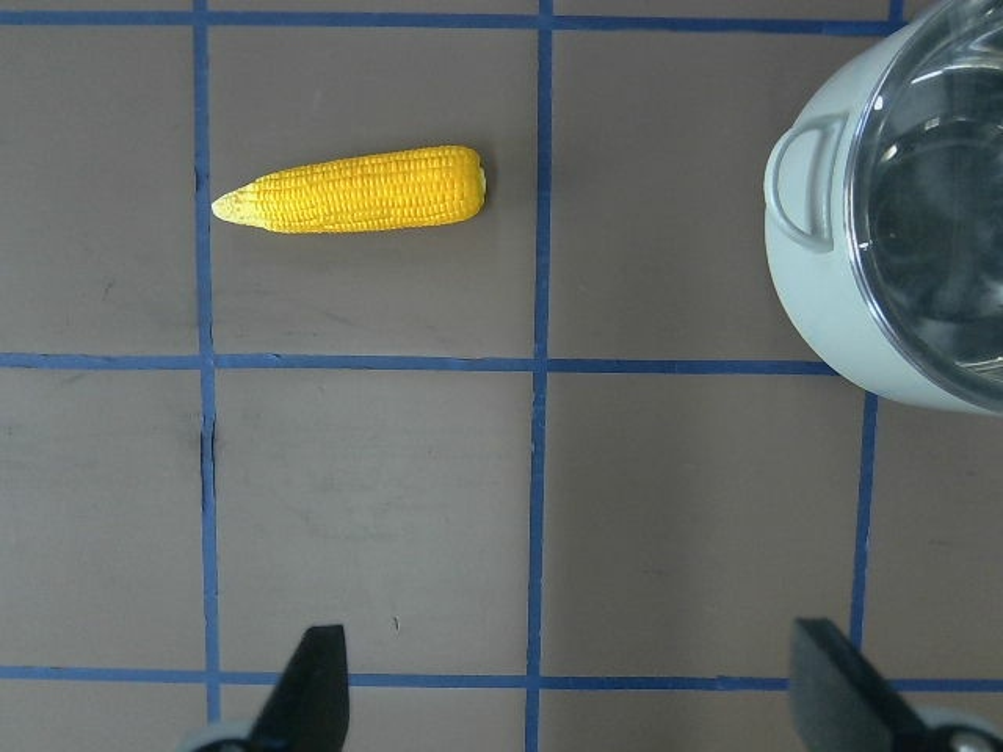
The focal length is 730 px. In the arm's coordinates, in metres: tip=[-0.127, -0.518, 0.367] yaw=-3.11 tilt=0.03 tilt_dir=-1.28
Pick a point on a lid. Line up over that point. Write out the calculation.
Lid: at (925, 196)
Where the gripper would land: (527, 420)
Offset right in the image: about 0.256 m
Offset up in the image: about 0.150 m
Image right, in the arm's axes = (cos(yaw), sin(yaw)) = (cos(-3.11), sin(-3.11)) = (-1.000, -0.032)
Image up, in the arm's axes = (-sin(yaw), cos(yaw)) = (0.032, -1.000)
Move = offset right * image right + offset up * image up = 0.256 * (-1.000, -0.032) + 0.150 * (0.032, -1.000) = (-0.251, -0.158) m
Goal = tip + move = (-0.127, -0.518) + (-0.251, -0.158) = (-0.378, -0.676) m
Length of the move = sqrt((-0.251)^2 + (-0.158)^2) = 0.297 m
Lined up to begin with (within 0.02 m)? 0.297 >= 0.02, so no
